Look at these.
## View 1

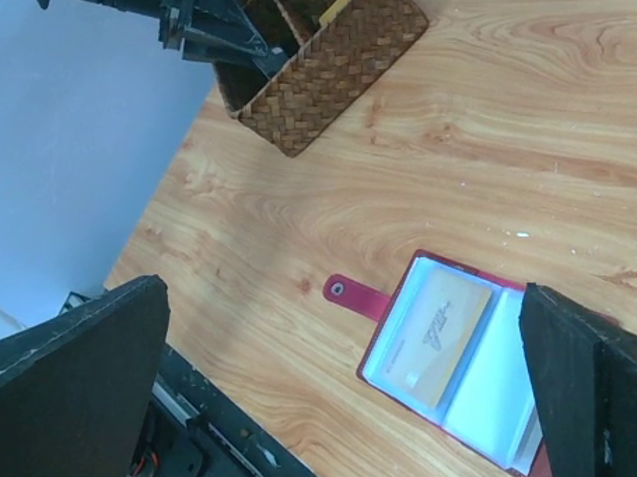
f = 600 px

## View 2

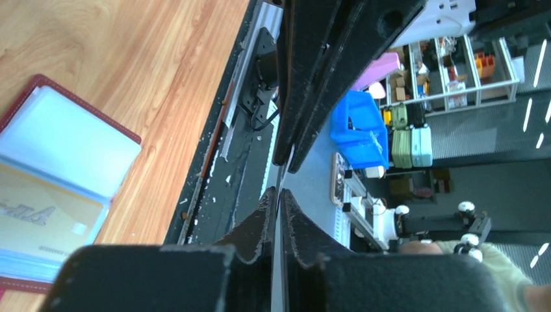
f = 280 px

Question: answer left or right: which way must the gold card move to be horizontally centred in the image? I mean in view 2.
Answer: right

